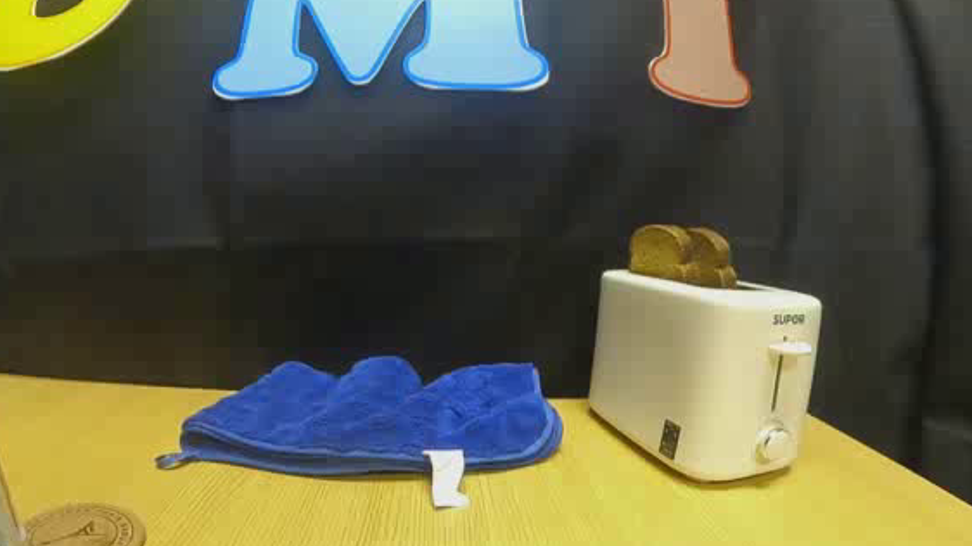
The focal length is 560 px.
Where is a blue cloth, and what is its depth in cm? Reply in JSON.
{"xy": [312, 422], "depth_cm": 41.5}
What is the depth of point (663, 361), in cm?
42.3
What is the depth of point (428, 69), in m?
0.57
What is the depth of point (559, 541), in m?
0.31
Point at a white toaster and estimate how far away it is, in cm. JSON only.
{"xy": [704, 353], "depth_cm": 37.1}
